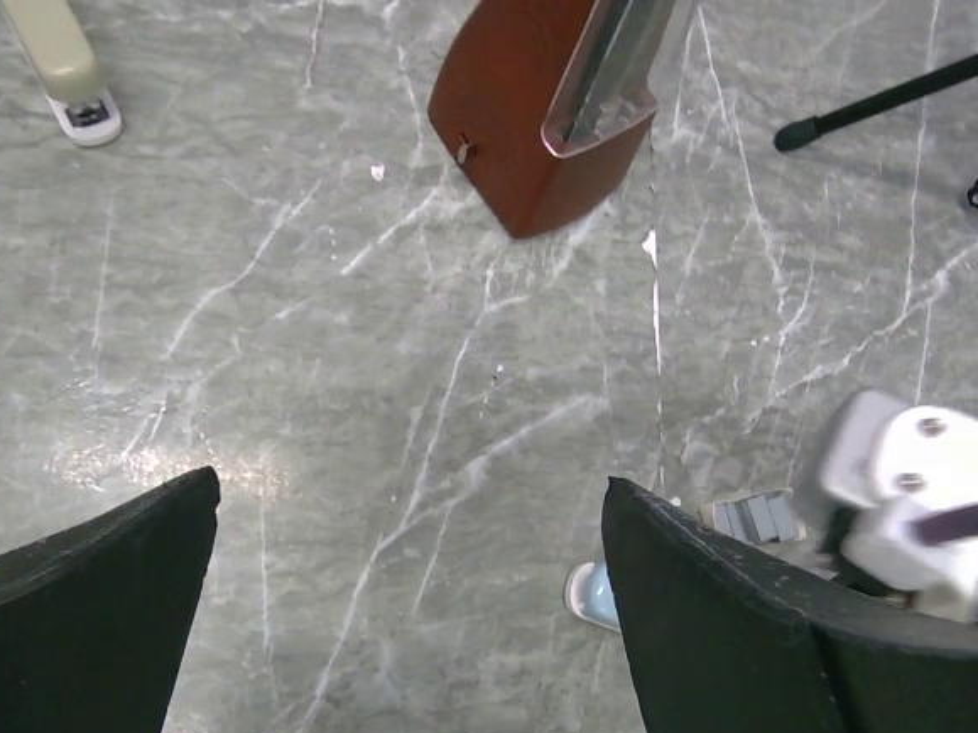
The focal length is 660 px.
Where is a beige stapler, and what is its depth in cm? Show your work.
Location: (63, 59)
Edges: (40, 79), (93, 53)
Size in pixels = √((93 − 40)² + (79 − 53)²) = 59 px
True size ≈ 2.7 cm
Depth = focal length × true size ÷ size in pixels = 660 × 2.7 ÷ 59 = 30.2 cm
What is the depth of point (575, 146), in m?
0.338
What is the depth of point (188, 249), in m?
0.350
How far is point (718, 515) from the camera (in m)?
0.377
